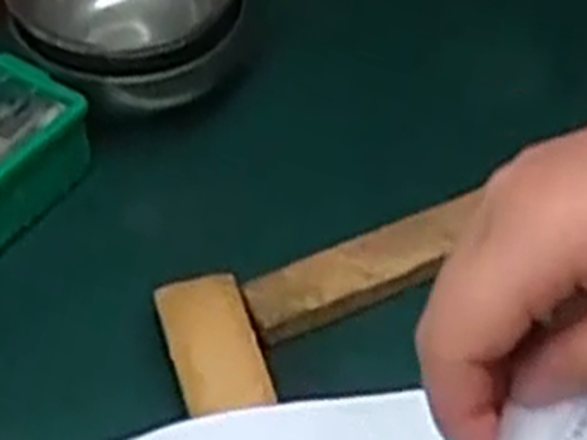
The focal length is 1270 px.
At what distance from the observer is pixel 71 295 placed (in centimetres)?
78.5

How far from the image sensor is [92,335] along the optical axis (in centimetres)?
79.9

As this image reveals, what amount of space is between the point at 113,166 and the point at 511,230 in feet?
1.585

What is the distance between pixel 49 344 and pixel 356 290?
23.9 centimetres

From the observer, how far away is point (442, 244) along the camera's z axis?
652 mm

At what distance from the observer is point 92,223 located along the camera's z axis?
772mm

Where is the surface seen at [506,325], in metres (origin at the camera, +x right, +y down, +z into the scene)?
(0.052, 0.026, 0.305)

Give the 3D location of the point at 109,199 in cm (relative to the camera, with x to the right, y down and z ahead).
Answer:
(-10.7, -1.1, 76.7)

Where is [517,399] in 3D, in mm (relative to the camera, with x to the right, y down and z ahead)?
(60, 48, 335)

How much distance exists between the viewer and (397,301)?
25.59 inches

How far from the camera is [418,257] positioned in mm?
649

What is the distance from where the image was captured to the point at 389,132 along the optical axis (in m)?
0.971

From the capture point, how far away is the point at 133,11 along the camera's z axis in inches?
29.07

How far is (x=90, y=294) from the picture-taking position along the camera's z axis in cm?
78.9
